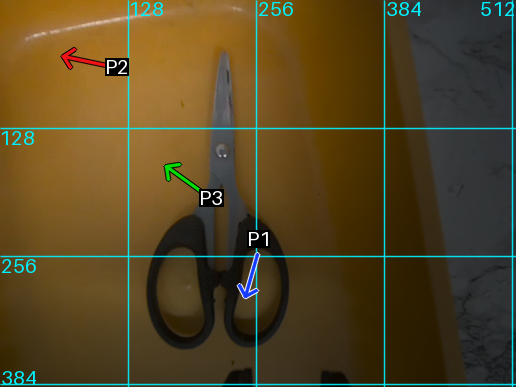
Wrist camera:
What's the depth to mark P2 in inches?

5.6

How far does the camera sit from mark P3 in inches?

5.6

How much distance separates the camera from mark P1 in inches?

5.6

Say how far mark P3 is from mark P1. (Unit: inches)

2.5

